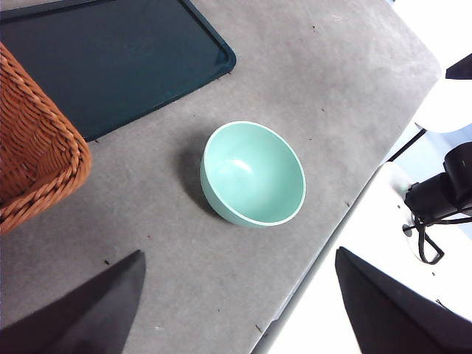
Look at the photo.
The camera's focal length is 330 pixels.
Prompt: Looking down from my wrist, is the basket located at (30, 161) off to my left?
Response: yes

